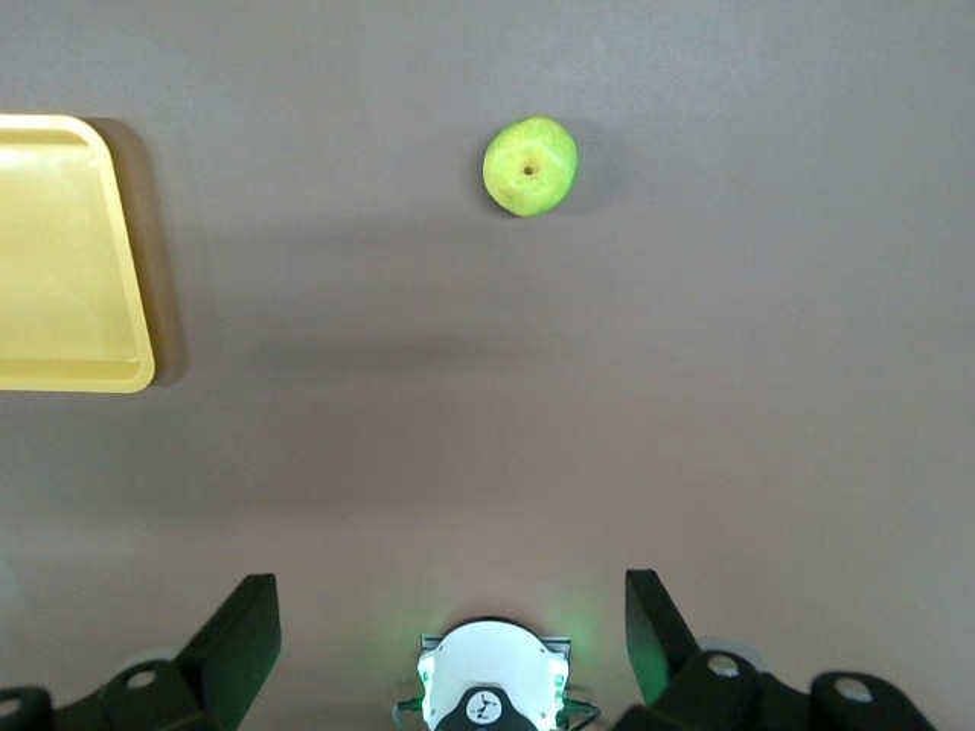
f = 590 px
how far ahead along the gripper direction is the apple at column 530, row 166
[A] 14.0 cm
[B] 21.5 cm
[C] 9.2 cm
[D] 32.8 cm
[D]
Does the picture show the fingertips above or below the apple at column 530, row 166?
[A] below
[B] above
[A]
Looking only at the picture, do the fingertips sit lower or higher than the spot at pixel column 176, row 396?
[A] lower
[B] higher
[A]
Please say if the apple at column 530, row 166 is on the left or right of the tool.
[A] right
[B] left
[A]
